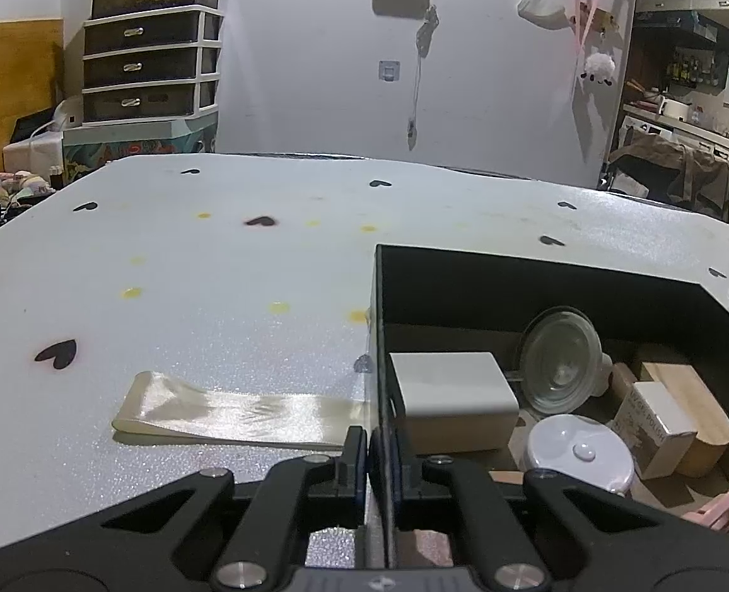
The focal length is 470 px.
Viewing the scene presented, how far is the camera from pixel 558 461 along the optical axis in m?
0.175

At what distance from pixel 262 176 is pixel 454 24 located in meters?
0.861

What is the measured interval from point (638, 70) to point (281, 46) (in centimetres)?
300.6

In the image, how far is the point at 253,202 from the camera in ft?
1.586

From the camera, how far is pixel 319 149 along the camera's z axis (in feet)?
4.199

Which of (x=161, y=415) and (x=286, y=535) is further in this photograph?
(x=161, y=415)

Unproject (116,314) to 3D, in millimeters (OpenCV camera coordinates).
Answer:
(-163, 10, 279)

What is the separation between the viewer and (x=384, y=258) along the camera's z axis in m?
0.225

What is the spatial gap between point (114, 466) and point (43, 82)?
1.421 metres

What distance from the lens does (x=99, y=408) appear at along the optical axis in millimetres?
203

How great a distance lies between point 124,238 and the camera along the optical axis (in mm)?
386

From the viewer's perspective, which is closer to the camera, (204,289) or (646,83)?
(204,289)

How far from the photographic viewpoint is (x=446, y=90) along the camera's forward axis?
1.192 meters

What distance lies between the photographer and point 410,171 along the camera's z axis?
64.9 cm

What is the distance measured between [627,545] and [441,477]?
4.3 centimetres

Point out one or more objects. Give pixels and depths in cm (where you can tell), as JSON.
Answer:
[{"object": "black box", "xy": [666, 304], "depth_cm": 23.6}, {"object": "white round container", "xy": [580, 455], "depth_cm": 17.7}, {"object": "clear round lid", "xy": [562, 364]}, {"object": "cream ribbon", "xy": [239, 417], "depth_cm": 20.8}, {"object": "small carton", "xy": [656, 427], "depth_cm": 17.9}, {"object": "white block", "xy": [455, 401], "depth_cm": 18.8}]

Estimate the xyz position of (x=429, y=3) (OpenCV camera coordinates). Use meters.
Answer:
(0.164, -0.785, 1.075)

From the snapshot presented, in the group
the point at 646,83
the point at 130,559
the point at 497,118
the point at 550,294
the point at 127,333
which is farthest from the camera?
the point at 646,83
